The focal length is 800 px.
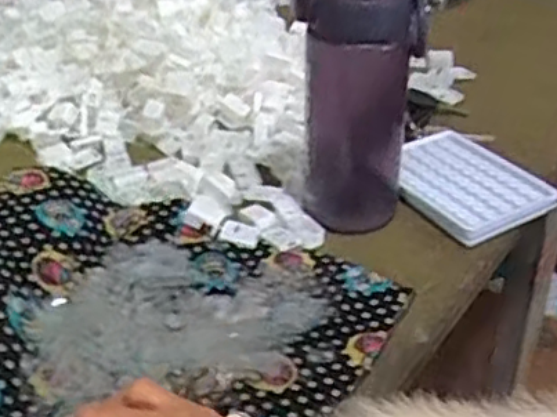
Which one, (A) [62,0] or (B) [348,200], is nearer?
(B) [348,200]

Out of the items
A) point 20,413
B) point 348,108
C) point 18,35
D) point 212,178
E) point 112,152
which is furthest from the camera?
point 18,35

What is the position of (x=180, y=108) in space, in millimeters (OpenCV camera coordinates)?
(-87, -89, 714)

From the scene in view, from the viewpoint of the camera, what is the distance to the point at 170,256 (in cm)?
55.9

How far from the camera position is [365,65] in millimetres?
531

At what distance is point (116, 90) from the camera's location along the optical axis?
722 mm

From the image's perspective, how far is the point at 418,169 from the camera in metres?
0.64

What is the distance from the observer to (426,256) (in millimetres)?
565

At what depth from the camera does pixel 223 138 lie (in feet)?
2.32

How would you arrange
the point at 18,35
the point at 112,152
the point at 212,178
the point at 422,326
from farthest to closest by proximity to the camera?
the point at 18,35 > the point at 112,152 > the point at 212,178 > the point at 422,326

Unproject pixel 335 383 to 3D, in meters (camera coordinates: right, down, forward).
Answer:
(0.033, 0.102, 0.465)

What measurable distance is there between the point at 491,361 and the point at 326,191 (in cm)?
56.2

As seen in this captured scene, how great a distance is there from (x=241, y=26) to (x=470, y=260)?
343 mm

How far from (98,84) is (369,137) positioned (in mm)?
268

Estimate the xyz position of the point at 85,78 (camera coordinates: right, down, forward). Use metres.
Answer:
(-0.180, -0.122, 0.752)

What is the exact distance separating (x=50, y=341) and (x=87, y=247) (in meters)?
0.09

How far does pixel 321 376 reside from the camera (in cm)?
46.9

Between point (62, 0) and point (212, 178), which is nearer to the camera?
point (212, 178)

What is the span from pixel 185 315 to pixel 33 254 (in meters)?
0.11

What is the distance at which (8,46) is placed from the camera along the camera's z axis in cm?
77.5

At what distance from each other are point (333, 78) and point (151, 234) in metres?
0.17

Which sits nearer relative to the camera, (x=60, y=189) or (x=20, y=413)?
(x=20, y=413)

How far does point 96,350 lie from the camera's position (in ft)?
1.59
